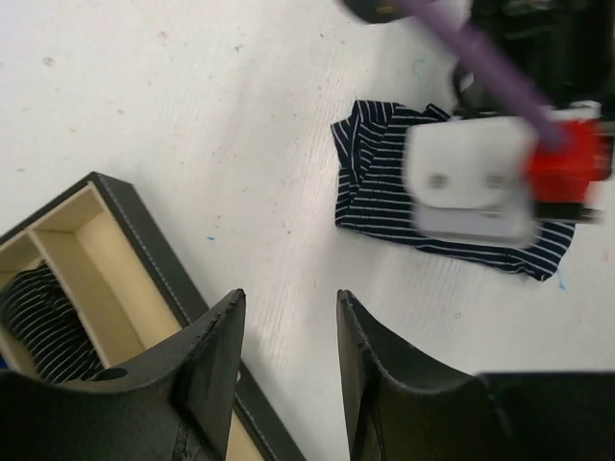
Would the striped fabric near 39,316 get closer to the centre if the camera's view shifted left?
Yes

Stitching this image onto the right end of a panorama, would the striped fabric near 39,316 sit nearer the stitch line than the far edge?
Yes

